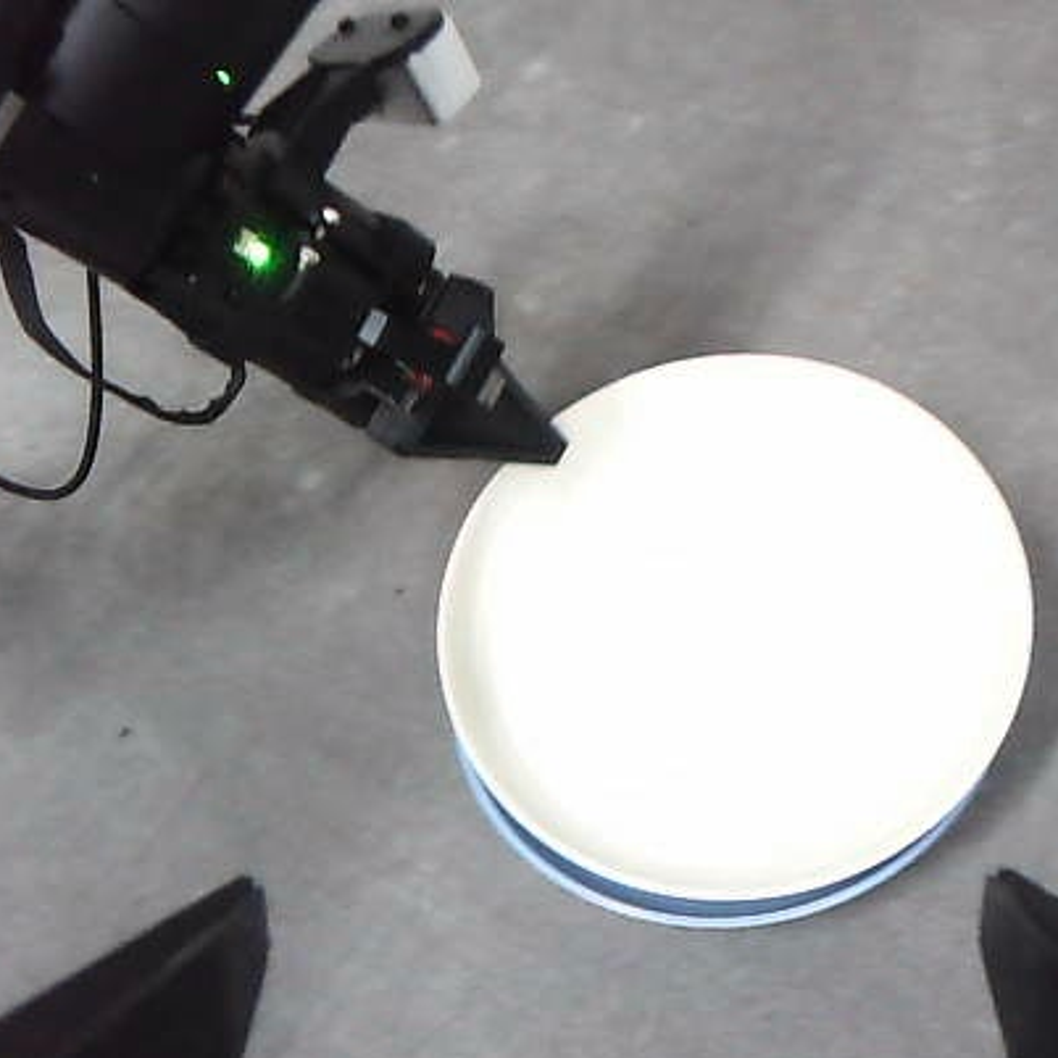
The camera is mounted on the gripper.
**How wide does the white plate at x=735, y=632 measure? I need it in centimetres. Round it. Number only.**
21

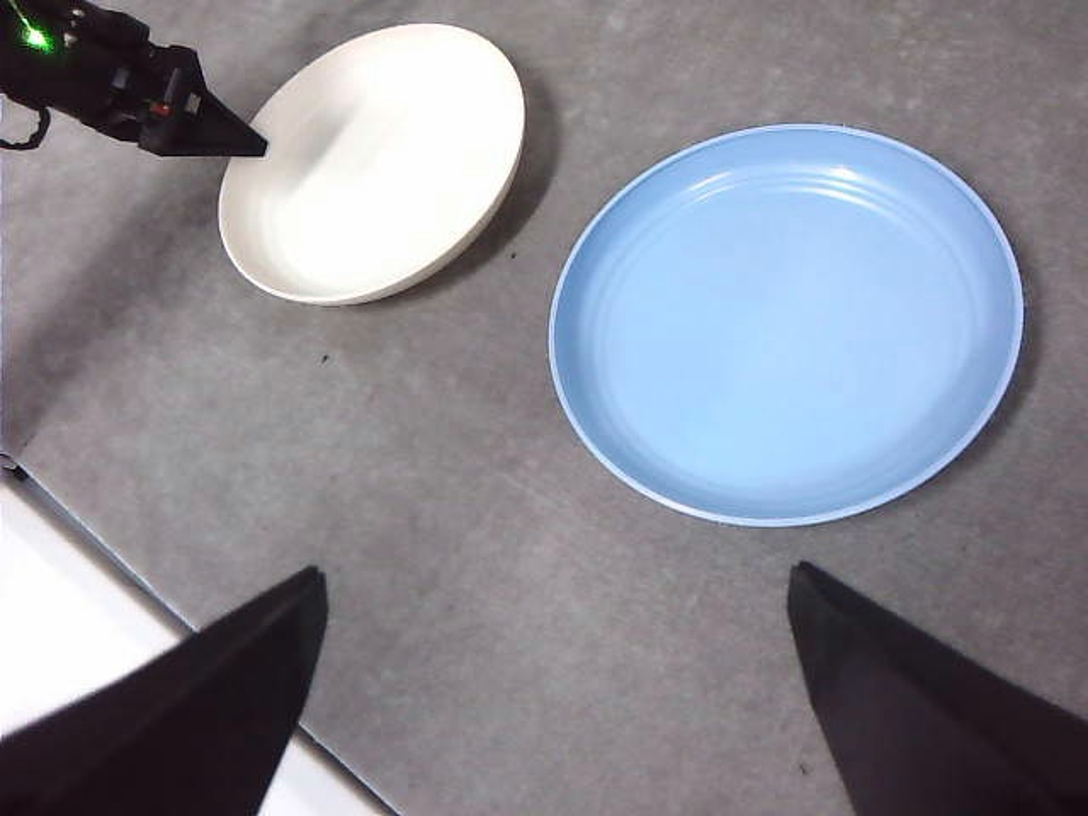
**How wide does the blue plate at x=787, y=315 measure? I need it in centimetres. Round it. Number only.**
20

